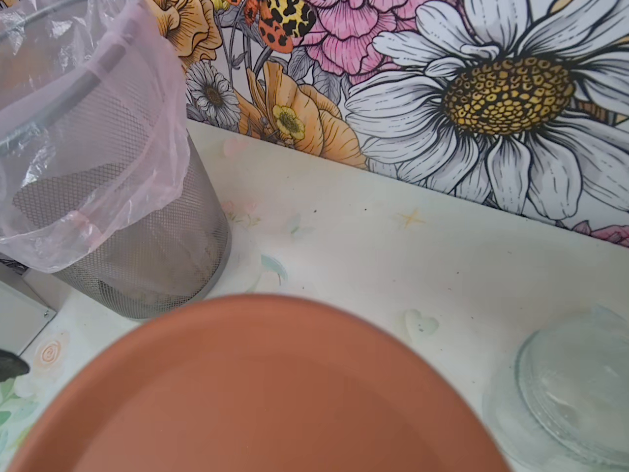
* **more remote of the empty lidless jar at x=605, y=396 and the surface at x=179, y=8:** surface at x=179, y=8
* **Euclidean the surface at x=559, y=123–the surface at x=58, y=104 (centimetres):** 41.8
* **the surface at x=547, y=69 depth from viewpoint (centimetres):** 33.1
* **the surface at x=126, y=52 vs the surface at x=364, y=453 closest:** surface at x=364, y=453
